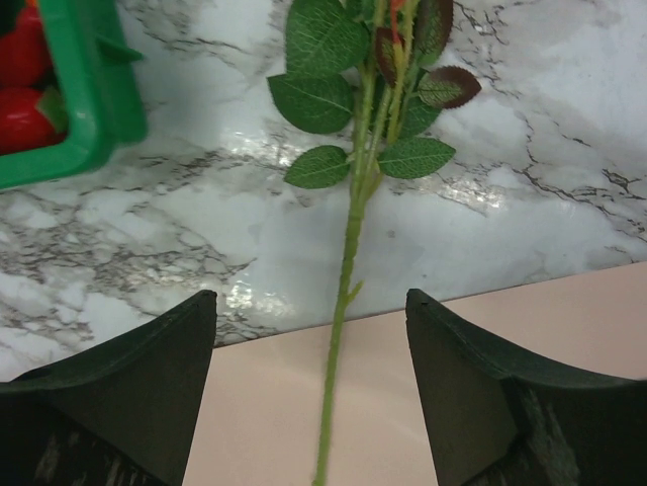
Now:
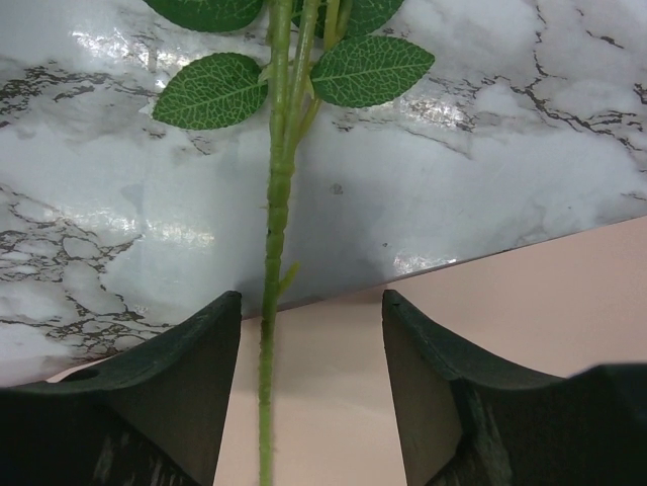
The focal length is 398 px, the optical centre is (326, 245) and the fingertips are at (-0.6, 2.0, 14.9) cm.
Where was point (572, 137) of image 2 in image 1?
[561, 204]
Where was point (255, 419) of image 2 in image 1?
[319, 409]
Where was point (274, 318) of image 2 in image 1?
[341, 323]
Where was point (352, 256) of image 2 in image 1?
[400, 283]
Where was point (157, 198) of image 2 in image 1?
[270, 234]
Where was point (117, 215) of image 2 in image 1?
[243, 244]
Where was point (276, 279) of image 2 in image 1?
[346, 293]
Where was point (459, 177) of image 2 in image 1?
[478, 229]
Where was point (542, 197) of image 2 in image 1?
[542, 247]
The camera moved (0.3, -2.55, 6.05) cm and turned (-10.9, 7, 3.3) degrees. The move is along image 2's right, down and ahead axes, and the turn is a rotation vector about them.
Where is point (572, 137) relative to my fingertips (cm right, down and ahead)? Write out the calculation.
Match in image 1: (561, 204)
Lens distortion: small
Without the rotation = (561, 204) rotated by (10.9, -7, -3.3) degrees = (503, 118)
Shift in x = 503 - 572 = -69 px
Pixels from centre = 503 - 326 = 177 px
Depth = (focal length * move right - pixels from centre * move ahead) / shift = (398 * 0.3 - 177 * 6.05) / (-69) = (119.4 - 1070.85) / (-69) = -951.45 / (-69) = 13.8 cm
Right of the camera: about 8.7 cm
Down from the camera: about -3.8 cm
From the fingertips = (right, down, depth) - fingertips = (8.7, -3.8, 13.8) - (-0.6, 2.0, 14.9) = (9.3, -5.8, -1.1) cm
Would the fingertips close on that exact spot? no
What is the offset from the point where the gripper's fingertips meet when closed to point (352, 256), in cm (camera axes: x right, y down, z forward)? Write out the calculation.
Match in image 1: (400, 283)
Lens distortion: small
Without the rotation = (400, 283) rotated by (10.9, -7, -3.3) degrees = (350, 204)
Shift in y = 204 - 256 = -52 px
Pixels from centre = 204 - 245 = -41 px
Depth = (focal length * move down - pixels from centre * move ahead) / shift = (398 * (-2.55) - (-41) * 6.05) / (-52) = (-1014.9 - (-248.05)) / (-52) = -766.85 / (-52) = 14.7 cm
Right of the camera = (x - centre x) * depth / focal length = (352 - 326) * 14.7 / 398 = 1.0 cm
Down from the camera = (y - centre y) * depth / focal length = (256 - 245) * 14.7 / 398 = 0.4 cm
From the fingertips = (right, down, depth) - fingertips = (1.0, 0.4, 14.7) - (-0.6, 2.0, 14.9) = (1.6, -1.6, -0.2) cm
Would the fingertips close on that exact spot? maybe
